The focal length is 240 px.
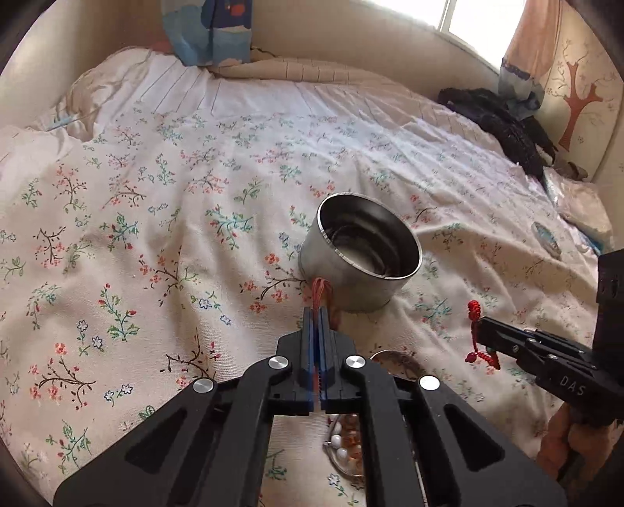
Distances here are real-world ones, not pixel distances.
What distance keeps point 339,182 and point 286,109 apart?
33.8 cm

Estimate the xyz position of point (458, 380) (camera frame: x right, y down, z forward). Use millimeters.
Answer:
(125, 107, 154)

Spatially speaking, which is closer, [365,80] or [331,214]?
[331,214]

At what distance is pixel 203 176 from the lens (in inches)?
10.05

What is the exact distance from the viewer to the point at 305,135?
39.5cm

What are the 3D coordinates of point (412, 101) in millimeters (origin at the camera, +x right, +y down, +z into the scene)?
(352, -522, 650)

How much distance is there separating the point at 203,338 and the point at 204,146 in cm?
30.4

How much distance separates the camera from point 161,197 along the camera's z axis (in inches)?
9.58

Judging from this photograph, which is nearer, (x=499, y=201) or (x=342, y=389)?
(x=342, y=389)

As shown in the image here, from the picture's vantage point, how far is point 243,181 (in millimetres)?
262

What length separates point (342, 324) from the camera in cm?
18.6

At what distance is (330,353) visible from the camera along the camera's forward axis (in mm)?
86

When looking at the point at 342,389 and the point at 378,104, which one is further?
the point at 378,104

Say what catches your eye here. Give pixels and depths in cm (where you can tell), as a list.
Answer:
- brown cord necklace [321,290]
- round steel tin [360,255]: 23.7 cm
- small round tin lid [546,238]
- flowered bedspread [156,234]: 20.8 cm

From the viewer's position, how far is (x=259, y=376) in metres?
0.07

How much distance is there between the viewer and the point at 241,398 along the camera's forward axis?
6.0cm

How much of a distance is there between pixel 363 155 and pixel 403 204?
11.2 centimetres

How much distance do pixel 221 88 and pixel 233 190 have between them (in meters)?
0.54
